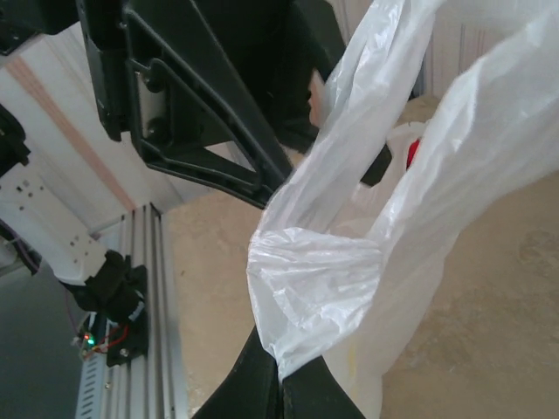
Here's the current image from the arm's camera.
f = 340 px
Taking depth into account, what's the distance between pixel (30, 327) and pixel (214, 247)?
~40.3 centimeters.
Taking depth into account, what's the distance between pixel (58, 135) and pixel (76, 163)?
~7.2 centimeters.
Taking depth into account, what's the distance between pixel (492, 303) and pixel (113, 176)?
~78.2 centimeters.
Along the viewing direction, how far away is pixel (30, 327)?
~68.3 centimeters.
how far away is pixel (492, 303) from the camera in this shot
~45.0 centimeters.
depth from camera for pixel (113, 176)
~80.5 centimeters.
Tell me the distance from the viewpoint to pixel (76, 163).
~76.0 centimeters.
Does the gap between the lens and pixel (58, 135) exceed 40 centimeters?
Yes.
